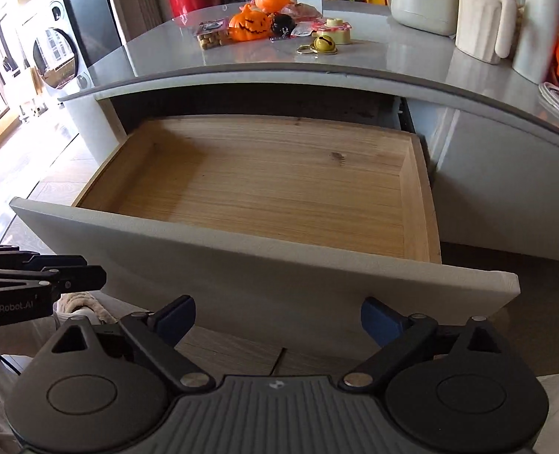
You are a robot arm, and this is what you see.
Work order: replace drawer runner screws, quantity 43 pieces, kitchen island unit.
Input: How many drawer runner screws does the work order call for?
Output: The work order calls for 43 pieces.
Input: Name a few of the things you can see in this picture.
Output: An open drawer, a countertop, small orange items, a white jug-like container
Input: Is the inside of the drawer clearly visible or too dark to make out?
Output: Clearly visible
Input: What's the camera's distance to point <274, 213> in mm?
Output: 338
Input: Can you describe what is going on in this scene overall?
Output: A drawer with a light front and a wooden interior is pulled open beneath a grey countertop, and it looks empty. Small colorful items and some pale containers sit on the counter above. Black gripper parts are visible along the bottom of the view.
